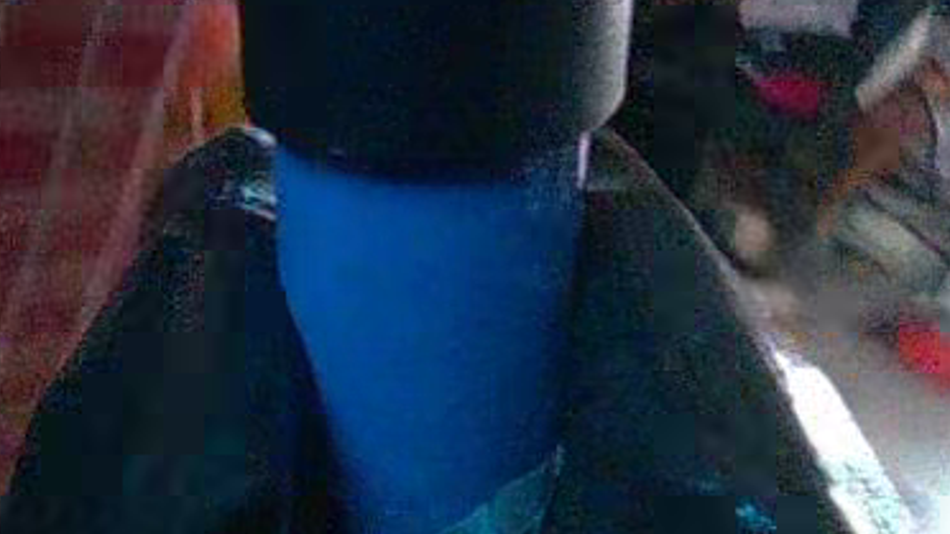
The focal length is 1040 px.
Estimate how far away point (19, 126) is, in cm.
45.9
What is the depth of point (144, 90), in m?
0.507
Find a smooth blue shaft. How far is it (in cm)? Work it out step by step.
Location: (425, 287)
Edge pixels: (311, 365), (559, 363)
Size in pixels = √((559 - 311)² + (365 - 363)²) = 248 px
Actual size ≈ 1.6 cm
Depth = focal length × actual size / size in pixels = 1040 × 1.6 / 248 = 6.7 cm
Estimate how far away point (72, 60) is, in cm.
46.3
